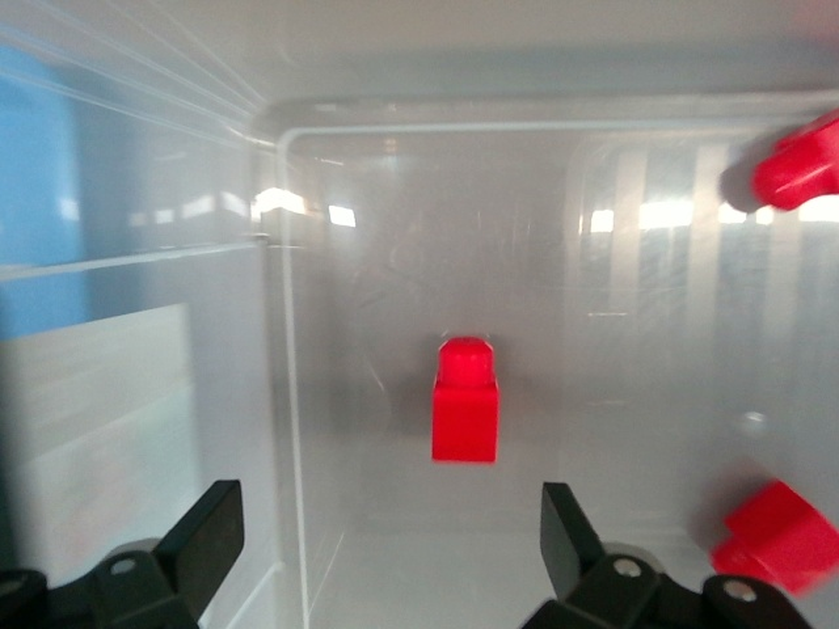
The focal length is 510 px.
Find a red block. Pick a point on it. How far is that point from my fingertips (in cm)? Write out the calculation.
Where the fingertips would meet: pixel (391, 512), depth ≈ 16.4 cm
Red block: pixel (467, 400), depth ≈ 23.3 cm
Forward = object depth - fingertip depth = 23.3 - 16.4 = 6.9 cm
Right of the fingertips ≈ 3.0 cm
Down from the fingertips ≈ -2.6 cm
Distance = sqrt(forward^2 + right^2 + down^2) = sqrt(6.9^2 + 3.0^2 + (-2.6)^2) = 8.0 cm
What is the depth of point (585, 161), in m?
0.249
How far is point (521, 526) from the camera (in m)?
0.281
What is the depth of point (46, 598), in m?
0.100
